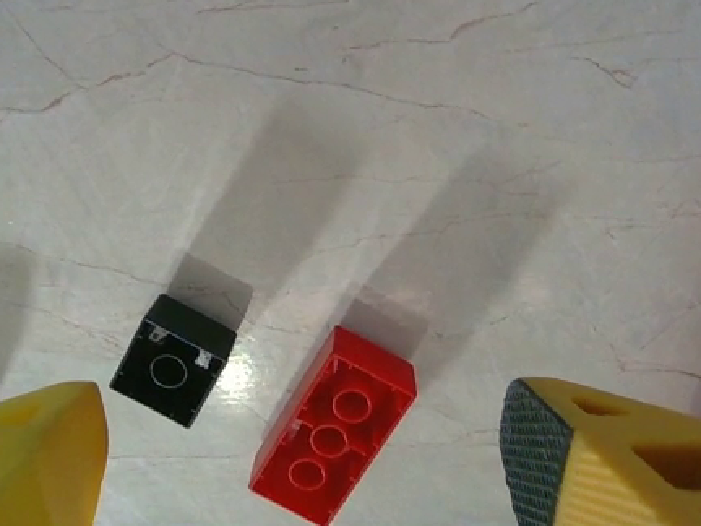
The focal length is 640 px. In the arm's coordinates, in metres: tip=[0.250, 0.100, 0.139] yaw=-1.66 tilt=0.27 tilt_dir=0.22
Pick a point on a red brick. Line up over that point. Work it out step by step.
Red brick: pixel (335, 427)
Going straight down, the gripper lands at: (332, 200)
Error right in the picture ~ 0.001 m
Error up in the picture ~ -0.074 m
Picture right, in the arm's axes = (cos(yaw), sin(yaw)) = (cos(-1.66), sin(-1.66)) = (-0.089, -0.996)
Picture up, in the arm's axes = (-sin(yaw), cos(yaw)) = (0.996, -0.089)
Move = error right * picture right + error up * picture up = 0.001 * (-0.089, -0.996) + (-0.074) * (0.996, -0.089) = (-0.074, 0.006) m
New position = tip + move = (0.250, 0.100) + (-0.074, 0.006) = (0.176, 0.106) m
Length of the move = sqrt((-0.074)**2 + 0.006**2) = 0.074 m
Lined up before moving (within 0.02 m)? 0.074 >= 0.02, so no
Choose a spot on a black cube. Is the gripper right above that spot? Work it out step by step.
Black cube: pixel (174, 361)
Going straight down, the gripper lands at: (332, 200)
Error right in the picture ~ -0.054 m
Error up in the picture ~ -0.052 m
Picture right, in the arm's axes = (cos(yaw), sin(yaw)) = (cos(-1.66), sin(-1.66)) = (-0.089, -0.996)
Picture up, in the arm's axes = (-sin(yaw), cos(yaw)) = (0.996, -0.089)
Move = error right * picture right + error up * picture up = -0.054 * (-0.089, -0.996) + (-0.052) * (0.996, -0.089) = (-0.047, 0.058) m
New position = tip + move = (0.250, 0.100) + (-0.047, 0.058) = (0.203, 0.158) m
Length of the move = sqrt((-0.047)**2 + 0.058**2) = 0.075 m
Lined up (within 0.02 m)? 0.075 >= 0.02, so no
